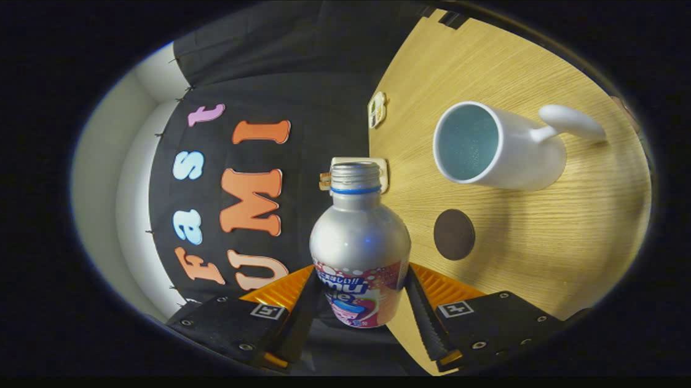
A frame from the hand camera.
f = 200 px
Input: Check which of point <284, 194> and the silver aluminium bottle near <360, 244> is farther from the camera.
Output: point <284, 194>
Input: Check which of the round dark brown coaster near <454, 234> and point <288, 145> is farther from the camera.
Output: point <288, 145>
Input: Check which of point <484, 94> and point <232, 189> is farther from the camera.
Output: point <232, 189>
